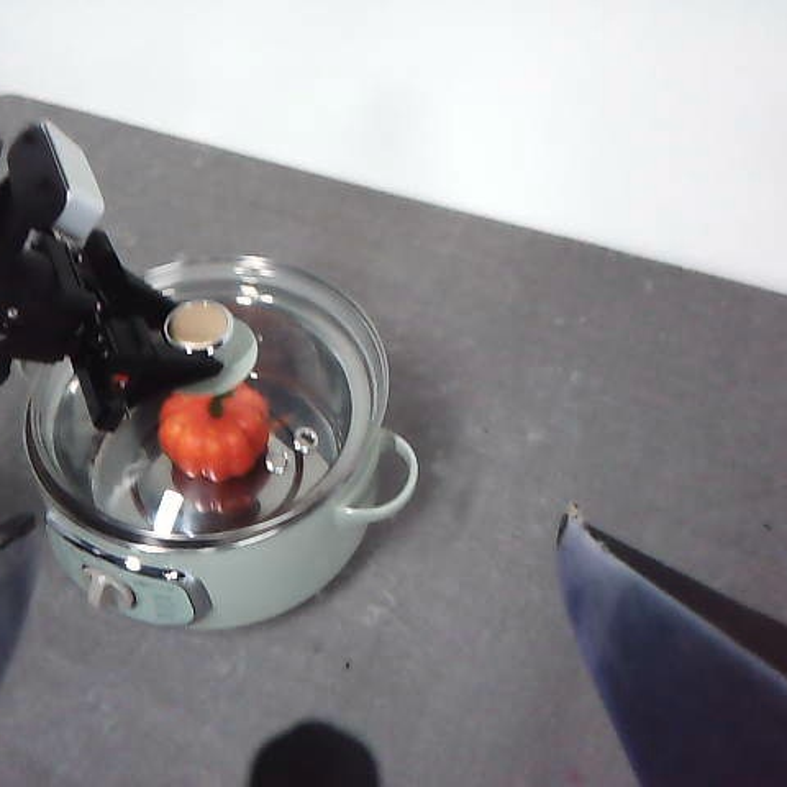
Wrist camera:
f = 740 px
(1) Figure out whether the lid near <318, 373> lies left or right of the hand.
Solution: right
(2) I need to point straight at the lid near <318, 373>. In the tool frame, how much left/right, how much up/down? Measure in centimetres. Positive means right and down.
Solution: [1.4, 11.1]
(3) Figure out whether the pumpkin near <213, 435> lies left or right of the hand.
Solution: left
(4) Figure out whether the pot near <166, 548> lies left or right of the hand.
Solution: left
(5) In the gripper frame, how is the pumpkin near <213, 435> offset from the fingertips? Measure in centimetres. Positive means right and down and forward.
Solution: [-6.1, 14.5, 35.8]
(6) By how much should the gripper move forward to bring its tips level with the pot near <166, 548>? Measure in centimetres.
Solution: 25.2
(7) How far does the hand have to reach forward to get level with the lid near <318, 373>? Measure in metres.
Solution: 0.395
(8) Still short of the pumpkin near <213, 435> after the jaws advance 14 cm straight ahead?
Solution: yes
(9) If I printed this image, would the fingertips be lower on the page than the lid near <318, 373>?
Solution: yes
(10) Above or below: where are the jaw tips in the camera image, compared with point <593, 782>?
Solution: above
